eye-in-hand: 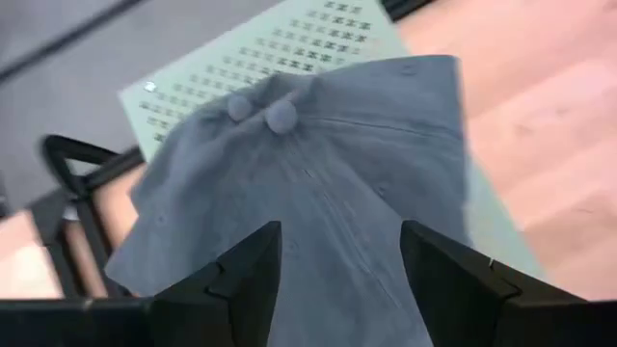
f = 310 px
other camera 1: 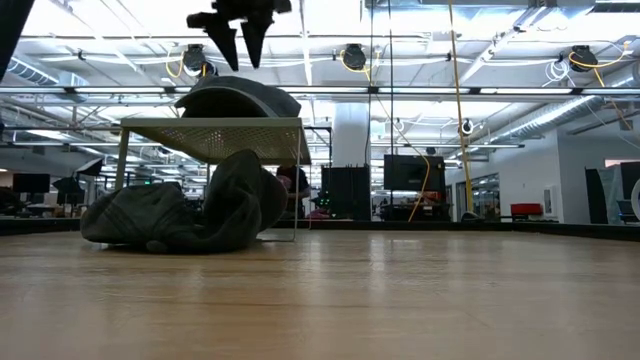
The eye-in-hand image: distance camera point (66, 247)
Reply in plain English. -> Roughly 407mm from the viewpoint.
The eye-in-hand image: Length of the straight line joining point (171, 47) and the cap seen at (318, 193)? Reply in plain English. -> They're about 1568mm apart.
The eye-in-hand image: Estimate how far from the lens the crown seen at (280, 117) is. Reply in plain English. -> The depth is 174mm.
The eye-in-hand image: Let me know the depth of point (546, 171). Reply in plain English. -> 364mm from the camera.
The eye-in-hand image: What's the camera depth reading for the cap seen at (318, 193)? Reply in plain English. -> 179mm from the camera.
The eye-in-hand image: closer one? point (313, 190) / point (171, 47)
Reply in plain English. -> I'd say point (313, 190).
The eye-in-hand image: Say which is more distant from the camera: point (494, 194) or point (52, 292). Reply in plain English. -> The more distant is point (52, 292).
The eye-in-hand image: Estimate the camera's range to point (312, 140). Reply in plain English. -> The camera is 180mm from point (312, 140).
